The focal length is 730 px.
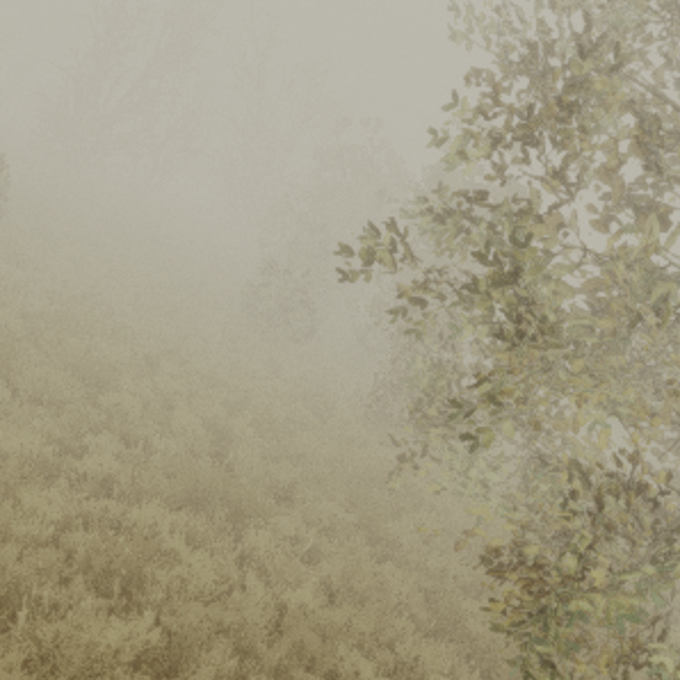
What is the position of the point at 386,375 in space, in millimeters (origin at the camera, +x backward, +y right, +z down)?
(-15256, 914, 790)

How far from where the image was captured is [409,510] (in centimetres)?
1067

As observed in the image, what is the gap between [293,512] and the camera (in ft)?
29.7

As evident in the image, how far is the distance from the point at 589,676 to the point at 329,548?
4.05 m

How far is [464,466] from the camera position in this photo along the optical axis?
8195 mm

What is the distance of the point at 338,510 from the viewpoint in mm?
9391

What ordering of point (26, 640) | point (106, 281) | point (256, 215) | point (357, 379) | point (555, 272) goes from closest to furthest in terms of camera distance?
point (26, 640) < point (555, 272) < point (106, 281) < point (357, 379) < point (256, 215)

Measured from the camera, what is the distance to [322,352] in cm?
2025

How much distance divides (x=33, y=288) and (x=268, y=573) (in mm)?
8436

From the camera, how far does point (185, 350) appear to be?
13.7 metres

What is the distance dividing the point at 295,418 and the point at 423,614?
5293 mm

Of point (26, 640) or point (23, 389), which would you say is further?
point (23, 389)

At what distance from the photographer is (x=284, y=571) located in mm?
7216

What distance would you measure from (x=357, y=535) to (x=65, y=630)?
4.82m

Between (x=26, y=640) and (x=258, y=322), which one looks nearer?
(x=26, y=640)

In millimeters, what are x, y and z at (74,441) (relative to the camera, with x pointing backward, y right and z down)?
(-8394, -3179, 1228)

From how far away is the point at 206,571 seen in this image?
6.27 metres

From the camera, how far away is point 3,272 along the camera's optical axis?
1346 centimetres

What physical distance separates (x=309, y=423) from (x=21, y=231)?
404 inches

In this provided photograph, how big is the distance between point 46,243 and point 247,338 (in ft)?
19.4

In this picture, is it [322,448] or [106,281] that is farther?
[106,281]

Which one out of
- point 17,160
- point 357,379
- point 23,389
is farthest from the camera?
point 17,160

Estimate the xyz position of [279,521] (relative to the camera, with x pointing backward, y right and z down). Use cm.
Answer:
(-848, -74, 217)
